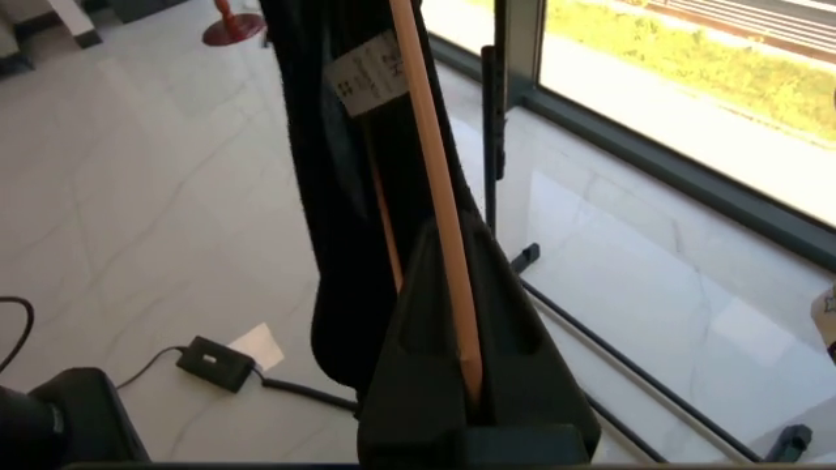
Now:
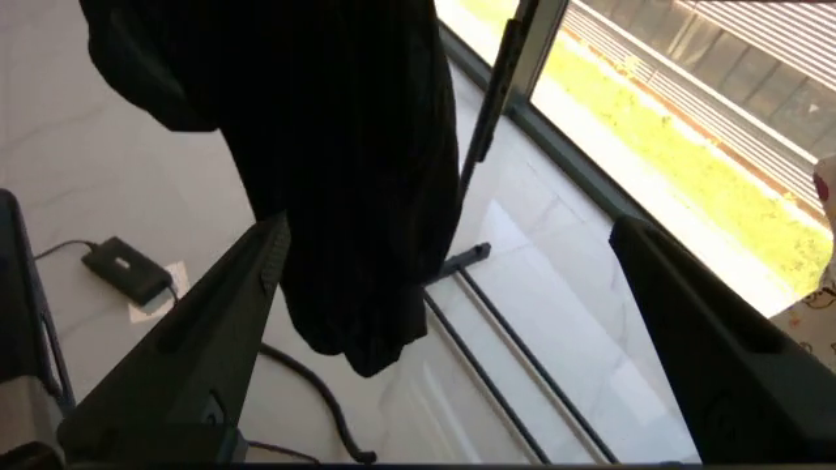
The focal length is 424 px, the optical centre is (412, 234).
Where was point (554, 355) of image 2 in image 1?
[636, 341]
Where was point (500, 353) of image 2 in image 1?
[579, 352]
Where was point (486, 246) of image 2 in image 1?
[534, 247]
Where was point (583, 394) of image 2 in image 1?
[678, 375]
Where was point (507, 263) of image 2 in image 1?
[562, 255]
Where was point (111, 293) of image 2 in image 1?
[208, 388]
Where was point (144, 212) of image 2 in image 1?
[215, 305]
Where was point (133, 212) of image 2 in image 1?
[207, 307]
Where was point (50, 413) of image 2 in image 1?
out of view
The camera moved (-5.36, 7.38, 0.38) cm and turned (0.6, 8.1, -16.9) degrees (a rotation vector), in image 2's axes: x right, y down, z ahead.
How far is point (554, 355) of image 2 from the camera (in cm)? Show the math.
In image 1: (636, 341)
Lens distortion: small
Without the rotation = (636, 341) rotated by (-0.6, -8.1, 16.9) degrees = (527, 389)
Disparity in y = 389 - 355 = 34 px
Pixels from centre = 389 - 234 = 155 px
Depth = (focal length × move down - pixels from centre × move ahead) / disparity = (424 × 7.38 - 155 × 0.38) / 34 = (3129.12 - 58.9) / 34 = 3070.22 / 34 = 90.3 cm
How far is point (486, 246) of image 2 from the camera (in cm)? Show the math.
In image 1: (534, 247)
Lens distortion: small
Without the rotation = (534, 247) rotated by (-0.6, -8.1, 16.9) degrees = (463, 276)
Disparity in y = 276 - 246 = 30 px
Pixels from centre = 276 - 234 = 42 px
Depth = (focal length × move down - pixels from centre × move ahead) / disparity = (424 × 7.38 - 42 × 0.38) / 30 = (3129.12 - 15.96) / 30 = 3113.16 / 30 = 103.8 cm
